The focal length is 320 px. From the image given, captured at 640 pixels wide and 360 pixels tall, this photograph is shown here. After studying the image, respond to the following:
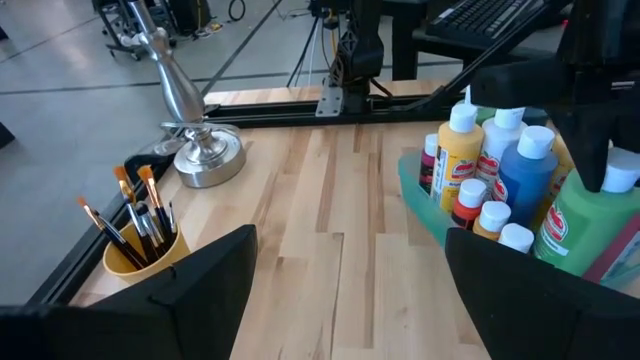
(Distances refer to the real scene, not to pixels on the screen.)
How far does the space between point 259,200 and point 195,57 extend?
351.8cm

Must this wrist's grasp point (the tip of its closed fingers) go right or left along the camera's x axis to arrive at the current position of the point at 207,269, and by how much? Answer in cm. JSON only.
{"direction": "left", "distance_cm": 3.6}

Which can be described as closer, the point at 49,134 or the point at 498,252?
the point at 498,252

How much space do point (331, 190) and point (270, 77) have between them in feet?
8.524

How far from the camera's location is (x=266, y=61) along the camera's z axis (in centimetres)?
316.7

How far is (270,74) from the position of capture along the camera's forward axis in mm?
2946

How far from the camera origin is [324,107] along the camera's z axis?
2.225 feet

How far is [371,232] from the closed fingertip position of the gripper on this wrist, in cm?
35.2

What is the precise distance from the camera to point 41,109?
3024 mm

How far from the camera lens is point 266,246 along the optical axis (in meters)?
0.459

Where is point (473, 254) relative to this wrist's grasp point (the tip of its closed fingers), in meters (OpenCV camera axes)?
(0.032, 0.001, -0.020)

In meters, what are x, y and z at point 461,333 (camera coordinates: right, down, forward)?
(0.147, 0.159, 0.340)

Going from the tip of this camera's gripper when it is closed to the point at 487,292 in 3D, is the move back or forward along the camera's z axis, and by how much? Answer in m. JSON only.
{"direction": "back", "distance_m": 0.025}

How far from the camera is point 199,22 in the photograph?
3998 mm

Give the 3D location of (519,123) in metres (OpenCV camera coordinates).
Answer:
(0.216, -0.065, 0.353)

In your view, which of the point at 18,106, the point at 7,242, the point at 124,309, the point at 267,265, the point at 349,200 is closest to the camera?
the point at 124,309

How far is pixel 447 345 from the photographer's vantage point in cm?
33.3

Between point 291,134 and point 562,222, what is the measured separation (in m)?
0.490

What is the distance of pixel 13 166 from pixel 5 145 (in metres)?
0.420

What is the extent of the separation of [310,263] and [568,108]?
32.0cm

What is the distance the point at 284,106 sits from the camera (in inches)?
28.47

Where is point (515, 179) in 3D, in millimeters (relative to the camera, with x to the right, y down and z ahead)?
(197, -4, 330)

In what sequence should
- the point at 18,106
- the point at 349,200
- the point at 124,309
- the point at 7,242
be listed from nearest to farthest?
1. the point at 124,309
2. the point at 349,200
3. the point at 7,242
4. the point at 18,106

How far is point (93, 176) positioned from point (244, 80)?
1.439m

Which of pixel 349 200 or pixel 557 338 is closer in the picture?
pixel 557 338

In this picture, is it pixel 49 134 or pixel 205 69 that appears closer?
pixel 49 134

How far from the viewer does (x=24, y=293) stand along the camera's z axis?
1517 mm
